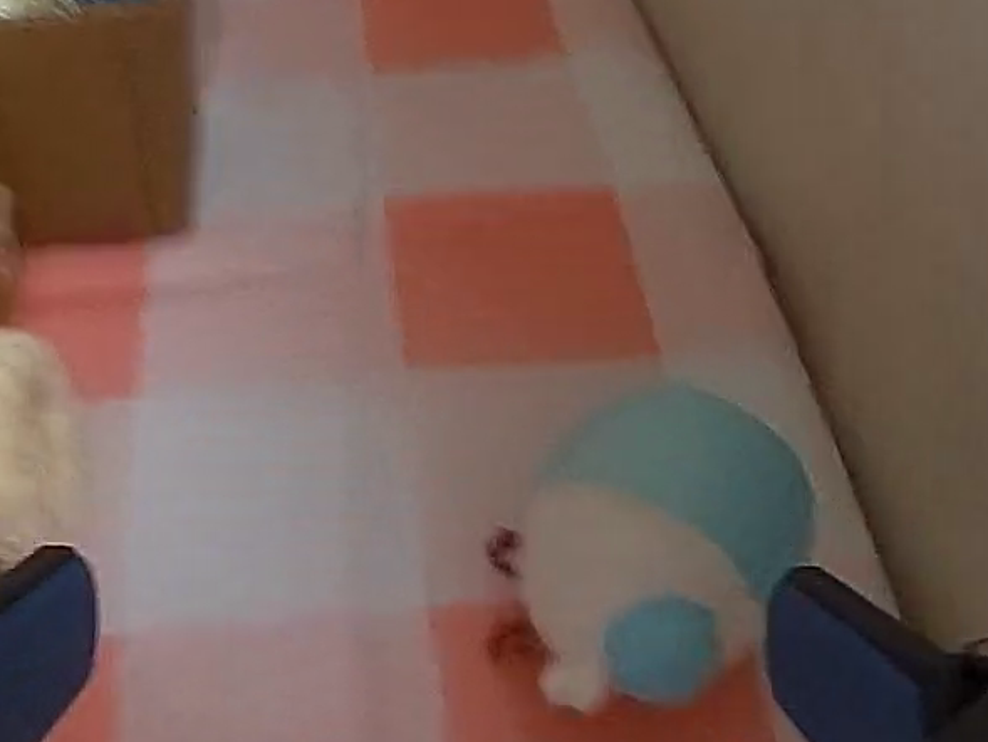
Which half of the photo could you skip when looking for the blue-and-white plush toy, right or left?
left
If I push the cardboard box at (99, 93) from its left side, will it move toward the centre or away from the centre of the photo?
toward the centre
